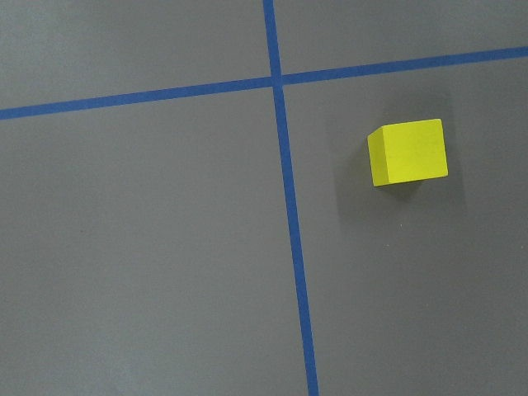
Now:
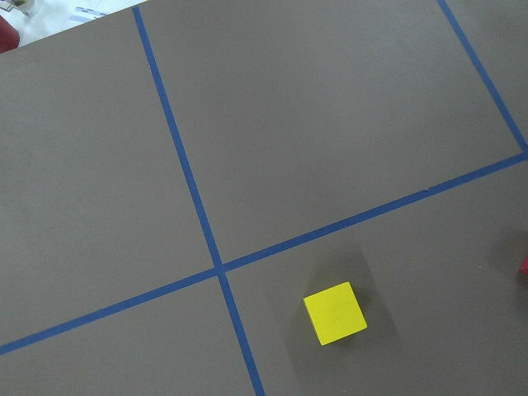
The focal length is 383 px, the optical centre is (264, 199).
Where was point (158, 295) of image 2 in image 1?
[197, 94]
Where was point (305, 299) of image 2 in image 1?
[384, 128]
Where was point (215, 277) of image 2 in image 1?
[270, 88]
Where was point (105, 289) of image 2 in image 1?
[133, 72]
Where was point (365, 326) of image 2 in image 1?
[445, 173]
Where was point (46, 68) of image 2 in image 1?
out of view
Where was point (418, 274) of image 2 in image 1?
[509, 140]
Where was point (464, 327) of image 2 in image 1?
out of view
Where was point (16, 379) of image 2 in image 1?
[13, 151]
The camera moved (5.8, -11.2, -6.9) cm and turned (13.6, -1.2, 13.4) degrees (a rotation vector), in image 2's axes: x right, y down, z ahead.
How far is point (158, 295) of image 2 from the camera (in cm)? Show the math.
Match in image 1: (197, 94)
Lens distortion: small
With the camera's turn undone = (197, 94) rotated by (-13.6, 1.2, -13.4) degrees = (196, 203)
Parallax in y = 203 - 295 = -92 px
Pixels from centre = 203 - 199 = 4 px
Depth = (focal length * move down - pixels from centre * move ahead) / parallax = (383 * (-11.2) - 4 * (-6.9)) / (-92) = (-4289.6 - (-27.6)) / (-92) = -4262 / (-92) = 46.3 cm
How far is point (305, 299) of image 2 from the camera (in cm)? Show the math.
Match in image 1: (384, 128)
Lens distortion: small
With the camera's turn undone = (384, 128) rotated by (-13.6, 1.2, -13.4) degrees = (381, 192)
Parallax in y = 192 - 299 = -107 px
Pixels from centre = 192 - 199 = -7 px
Depth = (focal length * move down - pixels from centre * move ahead) / parallax = (383 * (-11.2) - (-7) * (-6.9)) / (-107) = (-4289.6 - 48.3) / (-107) = -4337.9 / (-107) = 40.5 cm
